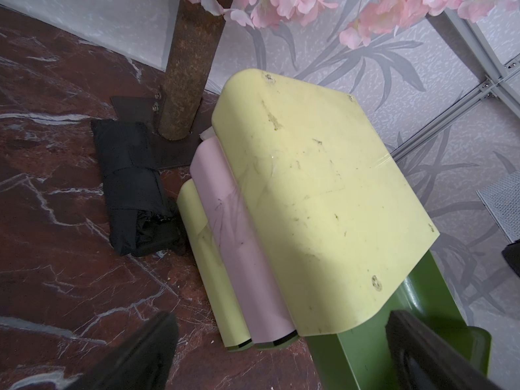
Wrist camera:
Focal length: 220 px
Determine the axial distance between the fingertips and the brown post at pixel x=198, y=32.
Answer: Something like 0.242 m.
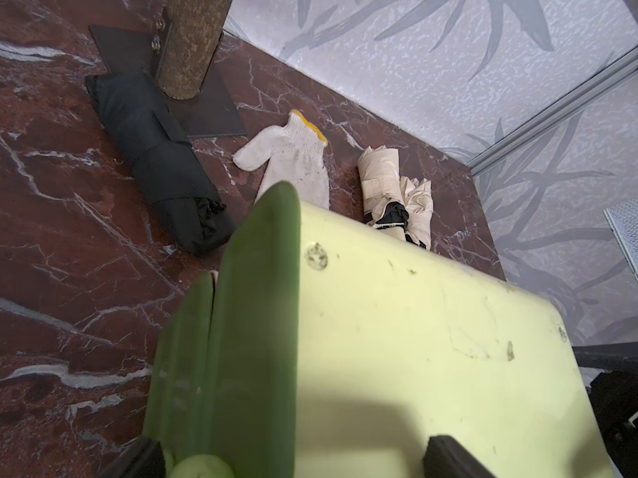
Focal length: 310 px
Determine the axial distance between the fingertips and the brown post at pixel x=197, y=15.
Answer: Something like 0.311 m.
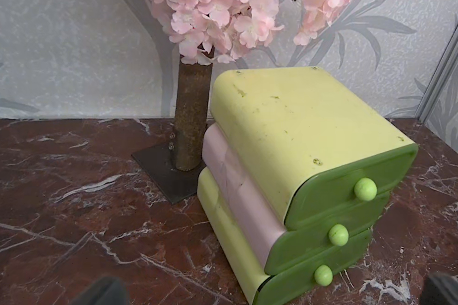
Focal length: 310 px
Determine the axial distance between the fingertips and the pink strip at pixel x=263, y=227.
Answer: Something like 0.189 m.
